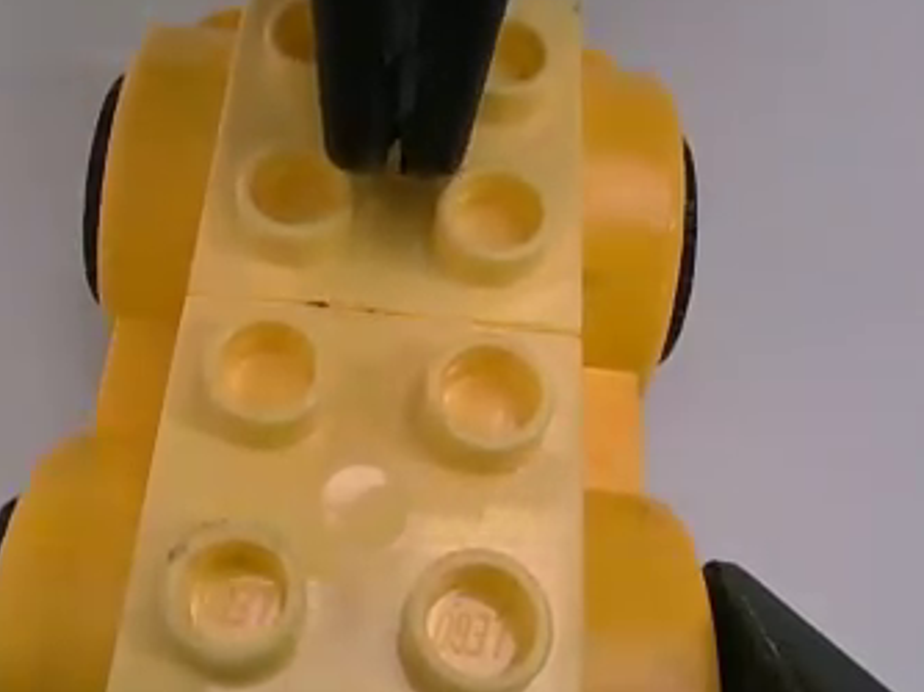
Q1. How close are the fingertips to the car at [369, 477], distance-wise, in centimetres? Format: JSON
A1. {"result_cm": 2.6}

